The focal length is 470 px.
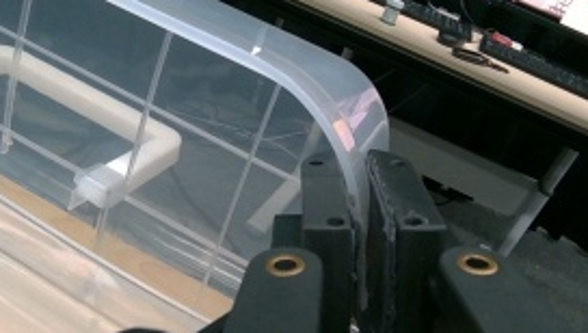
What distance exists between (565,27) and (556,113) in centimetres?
51.4

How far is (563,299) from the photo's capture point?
168.0 cm

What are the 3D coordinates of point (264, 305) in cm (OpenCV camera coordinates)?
(-0.4, 1.8, 6.2)

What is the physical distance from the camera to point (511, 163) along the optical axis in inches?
70.33

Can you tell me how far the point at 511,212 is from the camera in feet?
5.093

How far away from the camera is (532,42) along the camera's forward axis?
1.361 m

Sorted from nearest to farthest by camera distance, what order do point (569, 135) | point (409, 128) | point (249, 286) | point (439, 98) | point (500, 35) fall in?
1. point (249, 286)
2. point (569, 135)
3. point (500, 35)
4. point (409, 128)
5. point (439, 98)

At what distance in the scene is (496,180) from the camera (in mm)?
1516

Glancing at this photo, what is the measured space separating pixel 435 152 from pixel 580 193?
0.778 m

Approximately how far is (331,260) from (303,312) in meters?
0.020

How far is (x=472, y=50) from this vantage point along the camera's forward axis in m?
1.072

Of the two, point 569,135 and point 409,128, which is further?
point 409,128

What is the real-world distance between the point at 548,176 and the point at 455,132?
446mm

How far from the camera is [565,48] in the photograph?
133.8 centimetres

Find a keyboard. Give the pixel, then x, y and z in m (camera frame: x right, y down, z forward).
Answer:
(558,81), at (0.666, -0.215, 1.143)

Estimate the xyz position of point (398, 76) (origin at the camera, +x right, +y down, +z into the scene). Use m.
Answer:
(0.393, -0.336, 1.735)

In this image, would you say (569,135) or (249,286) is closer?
(249,286)

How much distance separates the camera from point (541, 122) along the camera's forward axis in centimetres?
88.2
